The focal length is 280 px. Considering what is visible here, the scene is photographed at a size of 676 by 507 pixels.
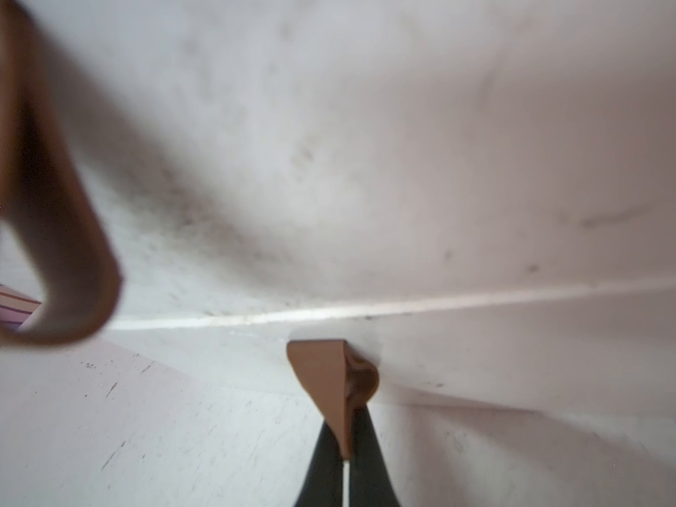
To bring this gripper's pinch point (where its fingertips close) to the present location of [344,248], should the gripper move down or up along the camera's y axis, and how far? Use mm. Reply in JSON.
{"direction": "up", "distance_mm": 51}

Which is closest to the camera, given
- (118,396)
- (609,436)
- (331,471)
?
(331,471)

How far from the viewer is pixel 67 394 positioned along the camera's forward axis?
25.1cm

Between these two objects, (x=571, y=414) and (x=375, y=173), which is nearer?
(x=375, y=173)

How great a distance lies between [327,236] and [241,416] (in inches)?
5.75

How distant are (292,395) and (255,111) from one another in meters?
0.140

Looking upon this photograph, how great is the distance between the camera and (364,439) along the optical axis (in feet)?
0.243

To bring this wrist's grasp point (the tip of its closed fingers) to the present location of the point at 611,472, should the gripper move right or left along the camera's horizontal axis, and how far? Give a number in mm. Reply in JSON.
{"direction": "right", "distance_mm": 77}

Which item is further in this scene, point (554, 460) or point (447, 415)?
point (447, 415)

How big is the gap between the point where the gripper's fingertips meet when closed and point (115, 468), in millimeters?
175

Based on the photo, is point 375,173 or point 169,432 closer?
point 375,173

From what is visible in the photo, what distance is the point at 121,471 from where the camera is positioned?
0.566 feet

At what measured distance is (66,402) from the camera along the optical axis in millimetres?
245

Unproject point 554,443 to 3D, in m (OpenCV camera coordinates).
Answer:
(0.071, 0.058, 0.091)

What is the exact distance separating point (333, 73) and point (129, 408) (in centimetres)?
25.2

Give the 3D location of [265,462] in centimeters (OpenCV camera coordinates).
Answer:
(-3.4, 9.1, 13.4)

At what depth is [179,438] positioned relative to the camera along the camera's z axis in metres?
0.166

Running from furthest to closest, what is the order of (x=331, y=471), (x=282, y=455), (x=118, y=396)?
1. (x=118, y=396)
2. (x=282, y=455)
3. (x=331, y=471)

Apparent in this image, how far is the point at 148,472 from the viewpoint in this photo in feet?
0.535

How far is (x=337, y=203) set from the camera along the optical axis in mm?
41

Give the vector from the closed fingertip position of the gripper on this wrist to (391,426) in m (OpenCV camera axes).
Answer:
(0.019, 0.016, 0.022)

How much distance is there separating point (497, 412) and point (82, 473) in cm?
25.1

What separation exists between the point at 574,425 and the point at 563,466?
0.013 meters

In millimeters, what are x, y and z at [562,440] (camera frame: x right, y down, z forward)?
(73, 57, 90)

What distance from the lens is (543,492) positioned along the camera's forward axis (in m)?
0.086

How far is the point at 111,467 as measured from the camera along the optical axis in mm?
179

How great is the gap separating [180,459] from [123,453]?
52mm
